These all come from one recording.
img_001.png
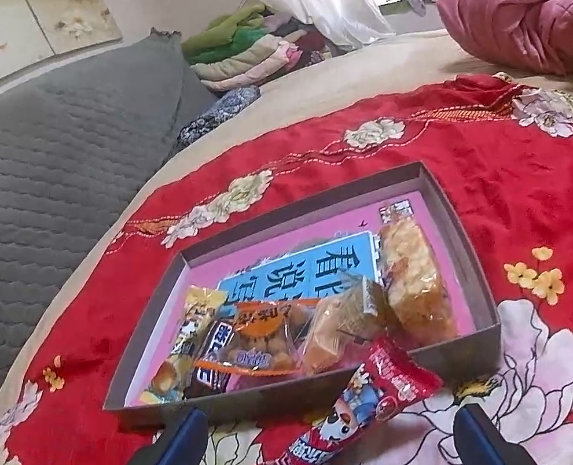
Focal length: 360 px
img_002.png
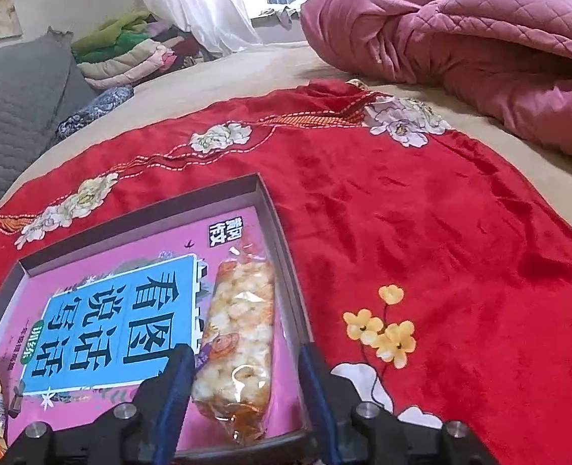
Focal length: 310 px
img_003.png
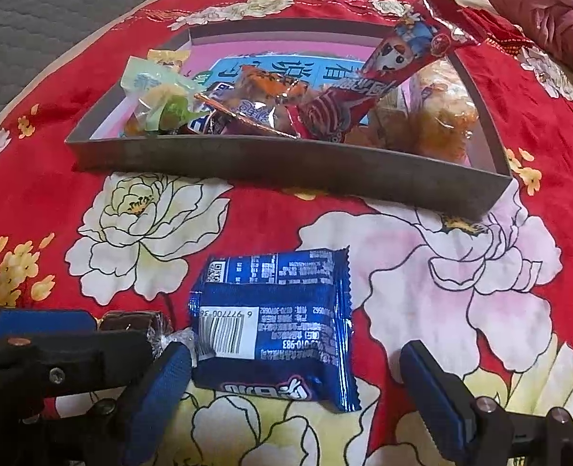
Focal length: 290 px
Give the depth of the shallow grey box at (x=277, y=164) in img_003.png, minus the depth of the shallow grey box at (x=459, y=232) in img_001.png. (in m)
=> -0.078 m
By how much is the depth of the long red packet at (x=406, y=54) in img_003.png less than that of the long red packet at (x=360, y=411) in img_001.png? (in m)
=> 0.037 m
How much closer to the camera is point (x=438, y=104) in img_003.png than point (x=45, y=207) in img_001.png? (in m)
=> 0.640 m
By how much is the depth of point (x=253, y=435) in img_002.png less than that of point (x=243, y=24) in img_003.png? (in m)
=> 0.178 m
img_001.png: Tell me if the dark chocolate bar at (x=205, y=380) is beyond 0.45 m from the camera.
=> no
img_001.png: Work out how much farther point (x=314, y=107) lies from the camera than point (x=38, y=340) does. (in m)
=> 0.318 m
